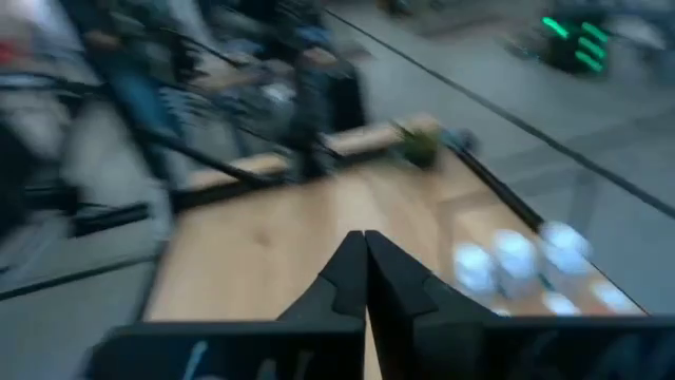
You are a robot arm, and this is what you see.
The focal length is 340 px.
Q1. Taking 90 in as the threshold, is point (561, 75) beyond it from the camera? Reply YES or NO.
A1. YES

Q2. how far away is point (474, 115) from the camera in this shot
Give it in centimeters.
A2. 283.0 cm

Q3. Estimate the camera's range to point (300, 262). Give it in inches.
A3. 25.7 in

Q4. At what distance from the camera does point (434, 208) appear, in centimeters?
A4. 70.5 cm

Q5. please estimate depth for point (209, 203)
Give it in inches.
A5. 34.9 in

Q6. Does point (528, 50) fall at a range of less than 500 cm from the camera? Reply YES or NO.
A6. YES

